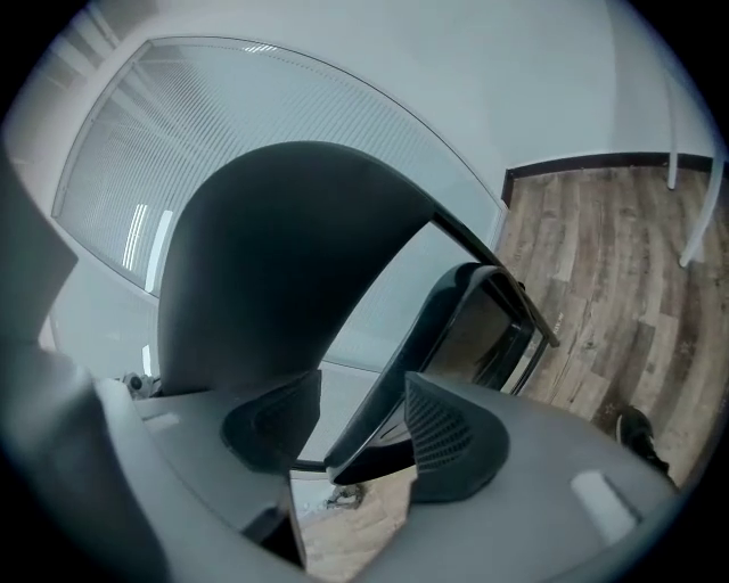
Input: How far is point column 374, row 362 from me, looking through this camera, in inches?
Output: 29.3 inches
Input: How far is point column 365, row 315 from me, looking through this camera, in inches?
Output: 26.8 inches
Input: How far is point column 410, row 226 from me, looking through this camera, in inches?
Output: 6.5 inches
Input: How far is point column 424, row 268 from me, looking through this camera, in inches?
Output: 28.3 inches
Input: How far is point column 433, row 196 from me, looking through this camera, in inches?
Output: 26.1 inches
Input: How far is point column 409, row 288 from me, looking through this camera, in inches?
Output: 28.3 inches
